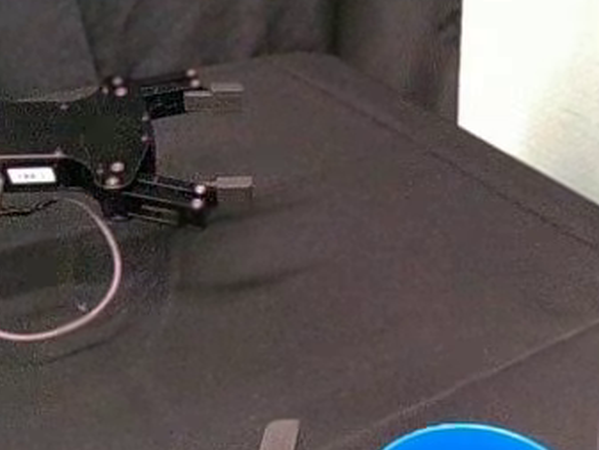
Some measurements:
Taking the spot at 59,377 as the reference, the spot at 511,187 is farther away by 150 mm.
The camera depth at the spot at 89,192 is 385 mm.
The spot at 98,353 appears at a camera distance of 409 mm.
Looking at the spot at 498,13 and the spot at 310,356, the one further back is the spot at 498,13.
The range from the camera to the spot at 98,436 is 351 mm.
The vector from the spot at 98,353 to the spot at 511,187 has a length of 325 mm.
